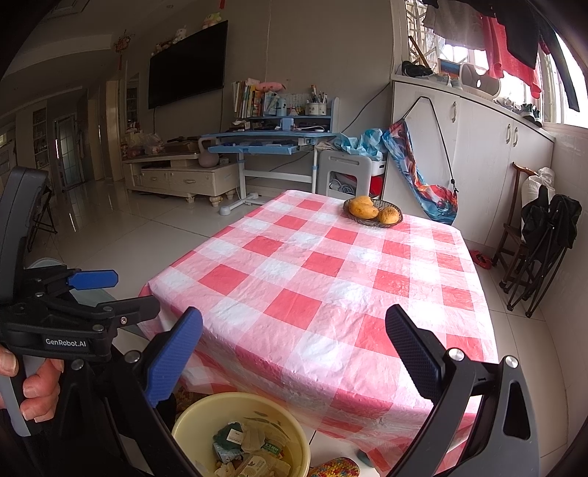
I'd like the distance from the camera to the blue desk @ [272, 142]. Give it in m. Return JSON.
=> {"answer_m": 1.19}
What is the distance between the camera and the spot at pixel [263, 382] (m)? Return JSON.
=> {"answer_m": 0.25}
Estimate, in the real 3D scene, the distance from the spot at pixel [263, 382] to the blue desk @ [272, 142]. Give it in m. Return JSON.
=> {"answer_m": 1.22}
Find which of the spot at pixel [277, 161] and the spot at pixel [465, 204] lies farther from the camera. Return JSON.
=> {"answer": "spot at pixel [277, 161]"}
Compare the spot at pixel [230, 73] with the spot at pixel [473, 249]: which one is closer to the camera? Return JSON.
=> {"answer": "spot at pixel [473, 249]"}
